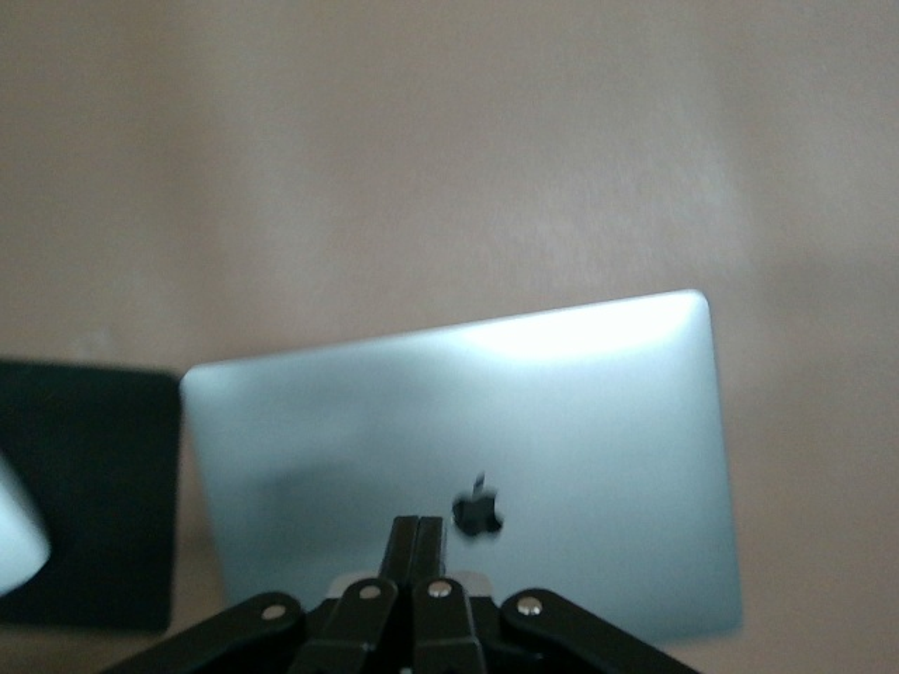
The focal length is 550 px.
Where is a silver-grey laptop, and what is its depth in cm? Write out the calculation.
Position in the image: (576, 417)
Endpoints: (214, 535), (725, 457)
Span in pixels = √((725 - 214)² + (535 - 457)²) = 517 px
Real span ≈ 30.4 cm
Depth = focal length · real span / span in pixels = 550 · 30.4 / 517 = 32.3 cm
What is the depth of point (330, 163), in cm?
30.6
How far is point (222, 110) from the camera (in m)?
0.30
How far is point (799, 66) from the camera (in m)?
0.31
